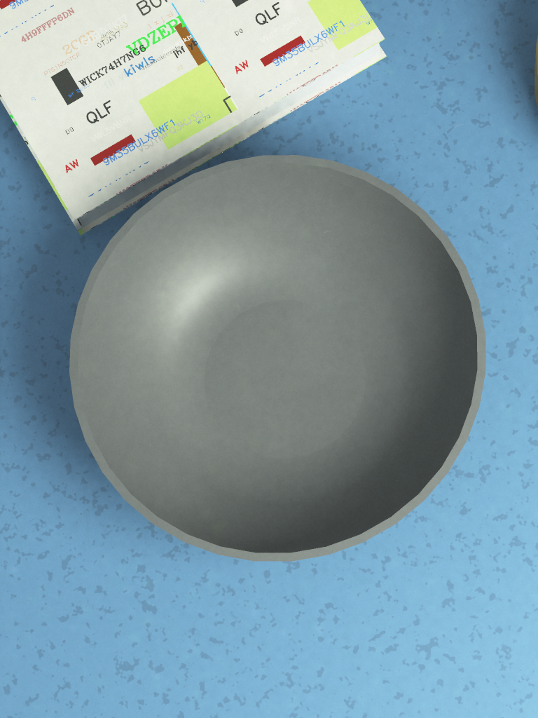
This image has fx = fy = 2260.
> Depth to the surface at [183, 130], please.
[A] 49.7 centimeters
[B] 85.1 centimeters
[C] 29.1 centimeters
B
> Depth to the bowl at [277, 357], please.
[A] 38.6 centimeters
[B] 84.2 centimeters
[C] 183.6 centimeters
B
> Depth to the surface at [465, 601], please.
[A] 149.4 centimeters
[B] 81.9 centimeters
B
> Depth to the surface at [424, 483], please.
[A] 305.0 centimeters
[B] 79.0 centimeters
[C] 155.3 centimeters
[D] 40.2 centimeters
B
